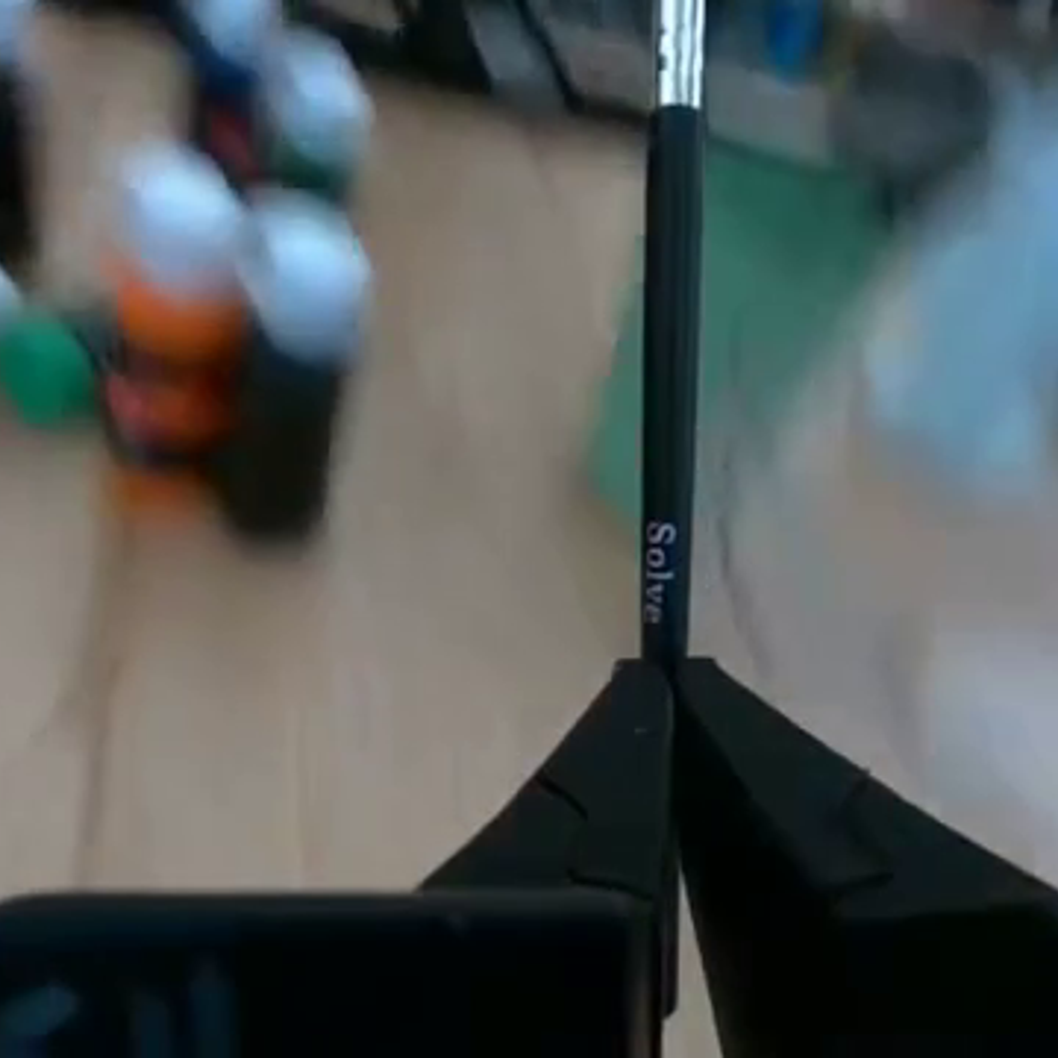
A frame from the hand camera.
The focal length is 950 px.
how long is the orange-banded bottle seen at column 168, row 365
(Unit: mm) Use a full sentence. Tip to tip, the orange-banded bottle seen at column 168, row 365 measures about 102 millimetres.
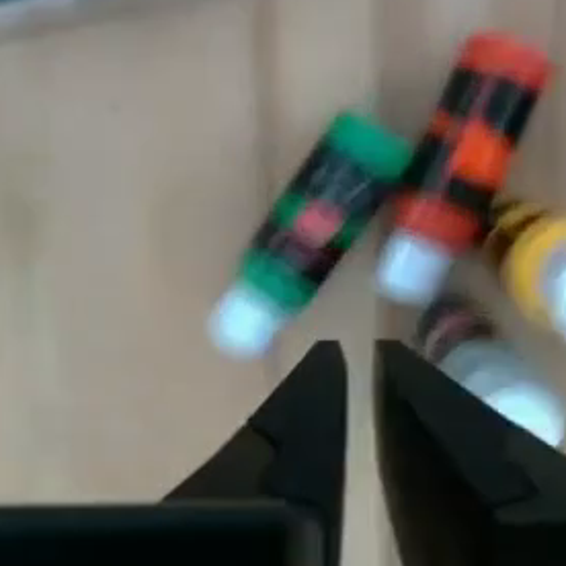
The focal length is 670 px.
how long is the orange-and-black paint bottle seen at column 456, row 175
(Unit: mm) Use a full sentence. Tip to tip, the orange-and-black paint bottle seen at column 456, row 175 measures about 99 millimetres.
